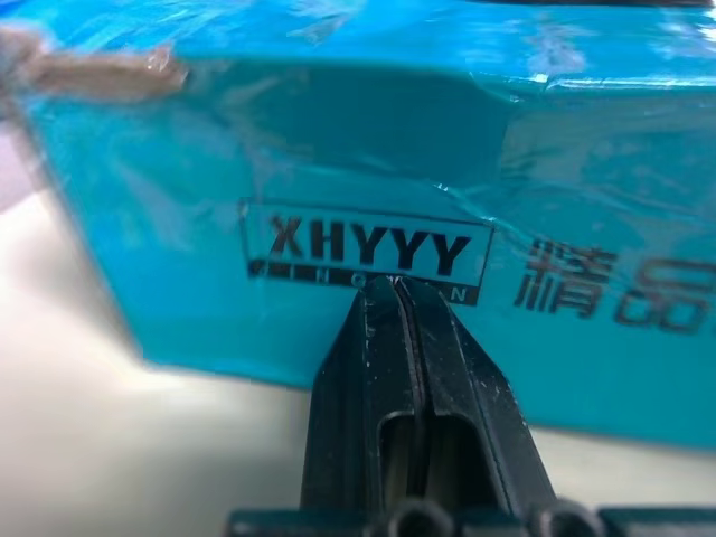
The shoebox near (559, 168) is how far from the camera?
0.073 m
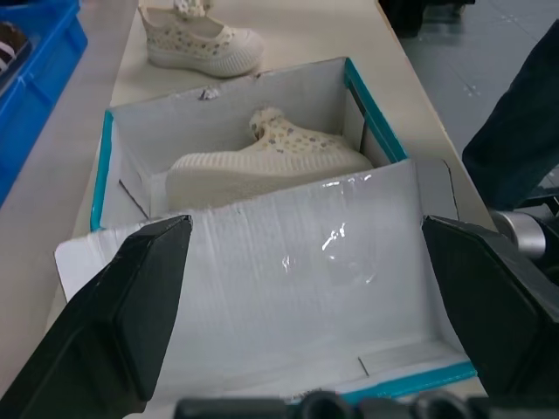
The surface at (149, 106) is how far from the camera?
0.293 m
